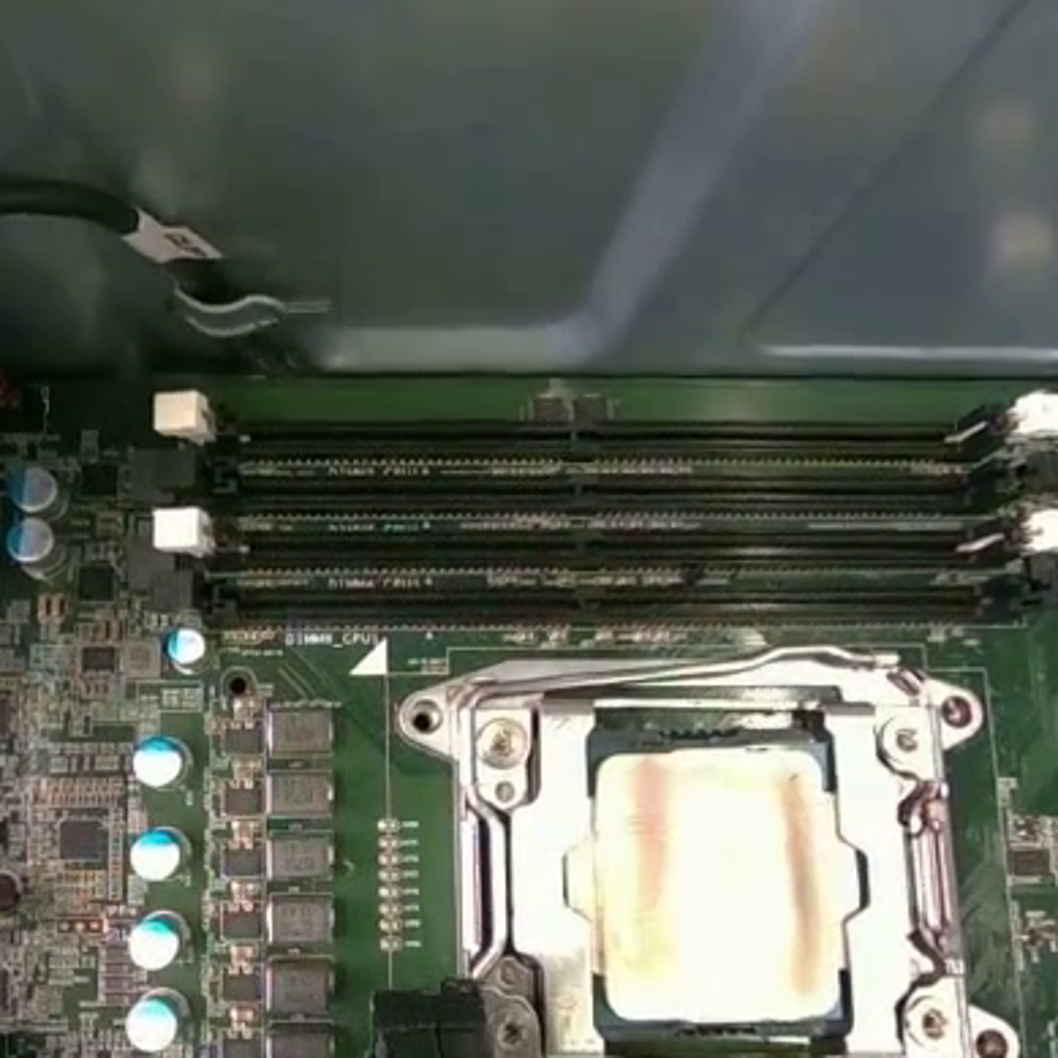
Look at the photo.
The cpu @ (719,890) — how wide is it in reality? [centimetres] 5 centimetres
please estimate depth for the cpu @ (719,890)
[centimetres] 18 centimetres
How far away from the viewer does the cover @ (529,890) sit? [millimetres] 176 millimetres
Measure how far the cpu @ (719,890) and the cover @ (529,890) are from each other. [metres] 0.03 metres
